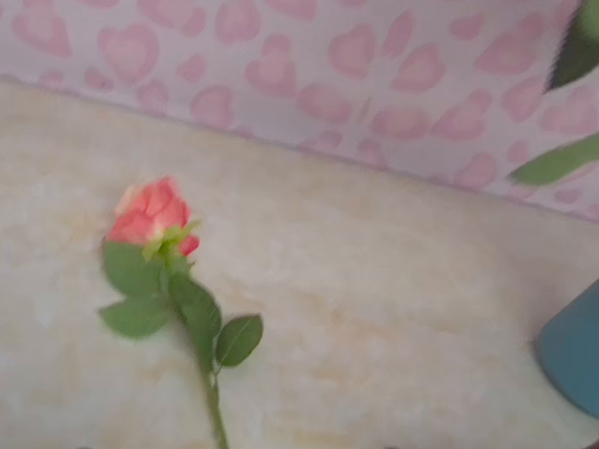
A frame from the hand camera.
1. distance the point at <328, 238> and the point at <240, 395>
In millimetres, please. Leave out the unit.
207
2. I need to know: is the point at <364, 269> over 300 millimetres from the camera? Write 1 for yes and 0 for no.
1
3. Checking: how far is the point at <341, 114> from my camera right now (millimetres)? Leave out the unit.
664
